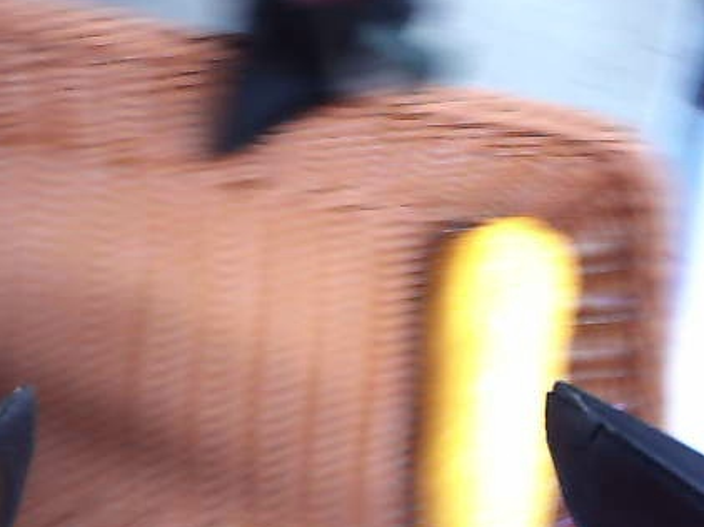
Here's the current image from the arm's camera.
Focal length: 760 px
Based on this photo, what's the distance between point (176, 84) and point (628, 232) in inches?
7.4 inches
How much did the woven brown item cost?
I can't tell its price from a photo.
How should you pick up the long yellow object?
Close the jaws gently around its sides and lift it straight up slowly.
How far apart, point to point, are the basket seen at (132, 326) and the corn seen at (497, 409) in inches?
5.7 inches
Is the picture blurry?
Yes, it's blurry.
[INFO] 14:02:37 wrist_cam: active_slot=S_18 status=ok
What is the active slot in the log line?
S_18
